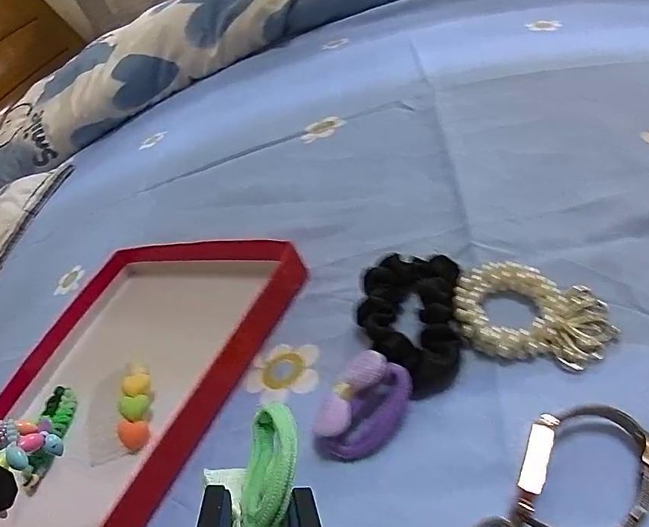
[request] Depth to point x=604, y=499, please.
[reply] 146 millimetres, roughly.
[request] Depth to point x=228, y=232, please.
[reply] 404 millimetres, roughly.
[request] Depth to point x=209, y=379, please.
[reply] 243 millimetres, roughly.
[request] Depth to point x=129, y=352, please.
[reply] 335 millimetres, roughly.
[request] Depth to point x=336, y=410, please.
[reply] 204 millimetres, roughly.
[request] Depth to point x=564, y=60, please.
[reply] 433 millimetres, roughly.
